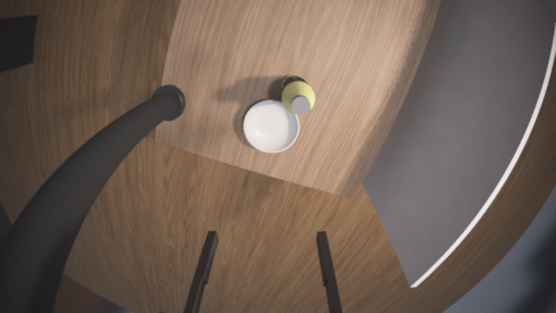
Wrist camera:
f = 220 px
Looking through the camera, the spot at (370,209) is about 147.5 cm away.
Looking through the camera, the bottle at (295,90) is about 35.8 cm away.
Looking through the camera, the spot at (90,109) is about 113.5 cm away.
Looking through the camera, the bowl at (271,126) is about 53.0 cm away.
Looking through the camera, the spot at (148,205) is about 148.8 cm away.
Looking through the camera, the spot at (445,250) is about 33.6 cm away.
